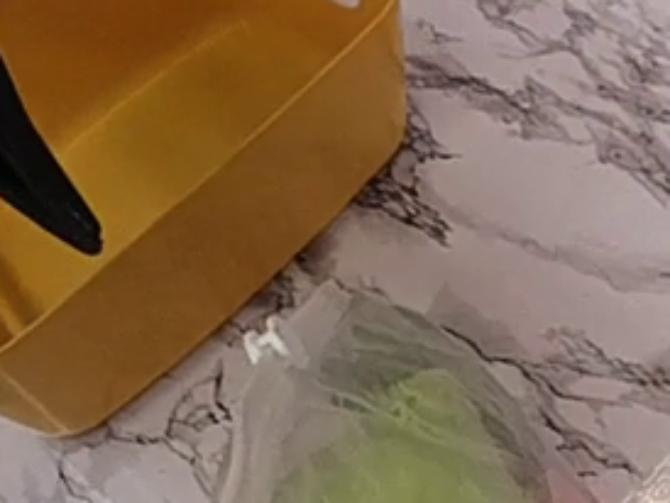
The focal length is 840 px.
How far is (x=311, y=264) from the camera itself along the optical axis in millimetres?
450

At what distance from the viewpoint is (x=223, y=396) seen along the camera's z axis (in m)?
0.418

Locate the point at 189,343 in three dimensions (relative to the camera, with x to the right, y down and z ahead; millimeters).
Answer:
(-72, 46, 413)

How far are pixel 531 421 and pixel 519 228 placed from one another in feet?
0.346

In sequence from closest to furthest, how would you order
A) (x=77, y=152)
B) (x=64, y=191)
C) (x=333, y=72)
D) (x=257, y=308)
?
(x=64, y=191), (x=333, y=72), (x=257, y=308), (x=77, y=152)

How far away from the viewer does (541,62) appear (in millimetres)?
495

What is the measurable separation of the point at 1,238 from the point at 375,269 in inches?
9.12

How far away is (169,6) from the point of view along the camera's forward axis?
1.733 feet

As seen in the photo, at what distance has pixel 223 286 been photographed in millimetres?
403

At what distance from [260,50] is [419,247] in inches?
7.22

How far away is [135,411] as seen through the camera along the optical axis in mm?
423

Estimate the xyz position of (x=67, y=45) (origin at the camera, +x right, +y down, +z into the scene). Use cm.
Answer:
(-16.3, -12.9, 49.3)

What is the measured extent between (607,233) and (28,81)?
34.7cm

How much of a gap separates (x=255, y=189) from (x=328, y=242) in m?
0.092

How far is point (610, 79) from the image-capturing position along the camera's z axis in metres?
0.479

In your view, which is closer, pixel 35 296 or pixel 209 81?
pixel 35 296

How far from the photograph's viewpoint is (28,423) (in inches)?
15.13

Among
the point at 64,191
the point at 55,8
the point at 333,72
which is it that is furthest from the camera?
the point at 55,8

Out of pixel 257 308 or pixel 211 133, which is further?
pixel 211 133

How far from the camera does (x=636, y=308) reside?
402 millimetres

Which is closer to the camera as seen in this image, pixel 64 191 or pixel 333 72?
pixel 64 191

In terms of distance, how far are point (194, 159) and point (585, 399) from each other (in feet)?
0.865

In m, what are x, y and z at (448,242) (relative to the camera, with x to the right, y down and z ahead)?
(0.060, -0.004, 0.441)
